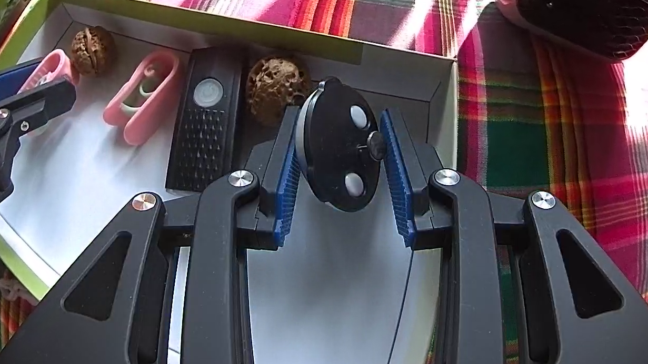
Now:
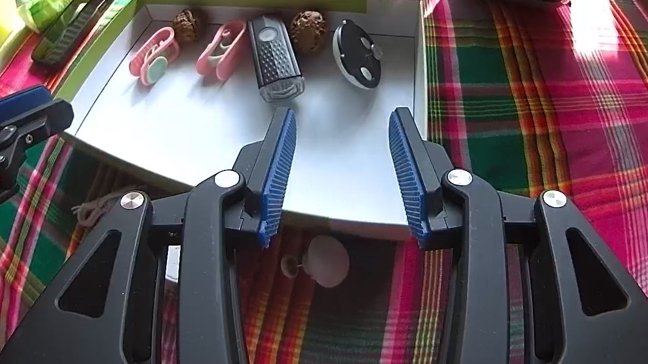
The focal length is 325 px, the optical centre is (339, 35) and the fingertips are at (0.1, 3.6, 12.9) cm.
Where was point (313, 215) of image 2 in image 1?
out of view
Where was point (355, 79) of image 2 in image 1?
[331, 199]
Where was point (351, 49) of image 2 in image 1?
[329, 136]
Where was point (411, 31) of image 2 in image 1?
[427, 96]
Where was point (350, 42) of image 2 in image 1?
[329, 123]
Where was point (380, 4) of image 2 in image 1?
[383, 54]
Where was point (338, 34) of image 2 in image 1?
[308, 110]
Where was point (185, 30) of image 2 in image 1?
[81, 63]
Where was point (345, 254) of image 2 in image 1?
out of view
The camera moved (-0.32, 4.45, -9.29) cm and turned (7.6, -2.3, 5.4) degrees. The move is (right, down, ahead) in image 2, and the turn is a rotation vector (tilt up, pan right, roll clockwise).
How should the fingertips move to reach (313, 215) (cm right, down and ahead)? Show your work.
Match in image 1: out of view, so can't triangulate
Depth ≈ 11.5 cm
Right of the camera ≈ -1.0 cm
Down from the camera ≈ 7.2 cm
From the fingertips = (right, down, depth) - fingertips = (-1.0, 7.2, 11.5) - (0.1, 3.6, 12.9) = (-1.1, 3.6, -1.4) cm
Between the fingers? no
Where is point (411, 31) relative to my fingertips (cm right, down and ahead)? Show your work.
Match in image 1: (427, 96)
Lens distortion: small
Without the rotation = (427, 96) rotated by (-7.6, 2.3, -5.4) degrees = (452, 133)
Disparity in y = 133 - 31 = 102 px
Pixels from centre = 133 - 35 = 98 px
Depth = (focal length · move down - pixels from centre · move ahead) / disparity = (325 · 4.45 - 98 · (-9.29)) / 102 = (1446.25 - (-910.42)) / 102 = 2356.67 / 102 = 23.1 cm
Right of the camera ≈ 5.3 cm
Down from the camera ≈ -0.2 cm
From the fingertips = (right, down, depth) - fingertips = (5.3, -0.2, 23.1) - (0.1, 3.6, 12.9) = (5.2, -3.8, 10.2) cm
Between the fingers? no
